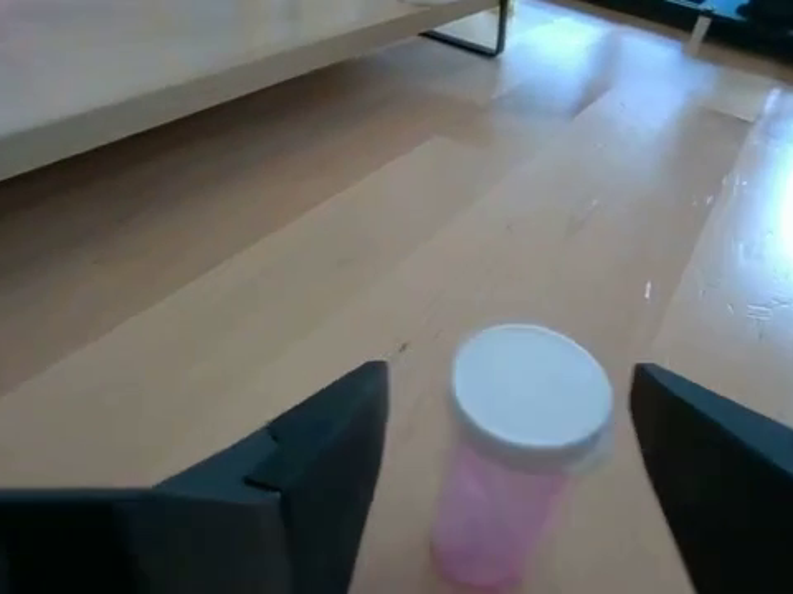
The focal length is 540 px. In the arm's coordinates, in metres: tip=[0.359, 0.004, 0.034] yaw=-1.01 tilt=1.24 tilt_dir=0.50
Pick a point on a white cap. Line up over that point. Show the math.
White cap: pixel (526, 433)
Spot straight below the gripper: (510, 394)
Gap right in the picture ≈ -0.004 m
Gap up in the picture ≈ -0.023 m
Picture right, in the arm's axes = (cos(yaw), sin(yaw)) = (cos(-1.01), sin(-1.01)) = (0.532, -0.847)
Picture up, in the arm's axes = (-sin(yaw), cos(yaw)) = (0.847, 0.532)
Move = gap right × picture right + gap up × picture up = -0.004 × (0.532, -0.847) + (-0.023) × (0.847, 0.532) = (-0.022, -0.009) m
New position = tip + move = (0.359, 0.004) + (-0.022, -0.009) = (0.337, -0.005) m
Distance to move = √((-0.022)² + (-0.009)²) = 0.024 m
Lined up before moving (within 0.02 m)? 0.024 ≥ 0.02, so no
